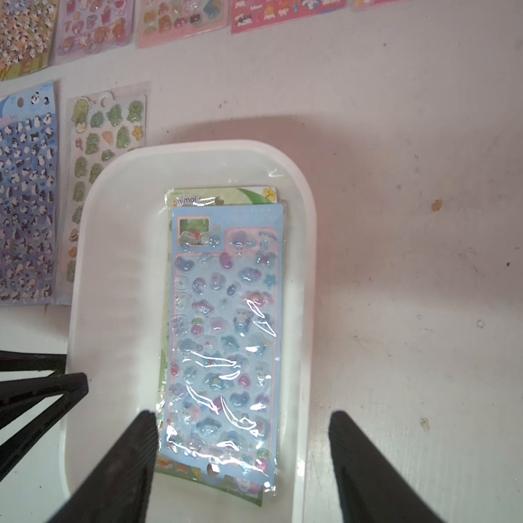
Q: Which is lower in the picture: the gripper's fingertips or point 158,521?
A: point 158,521
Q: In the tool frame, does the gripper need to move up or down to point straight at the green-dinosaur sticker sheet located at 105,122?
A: up
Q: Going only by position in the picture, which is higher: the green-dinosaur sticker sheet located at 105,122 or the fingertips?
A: the green-dinosaur sticker sheet located at 105,122
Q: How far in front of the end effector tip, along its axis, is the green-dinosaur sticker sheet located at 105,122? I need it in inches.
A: ~10.3 inches
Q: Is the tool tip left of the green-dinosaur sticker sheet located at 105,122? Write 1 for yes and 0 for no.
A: 0
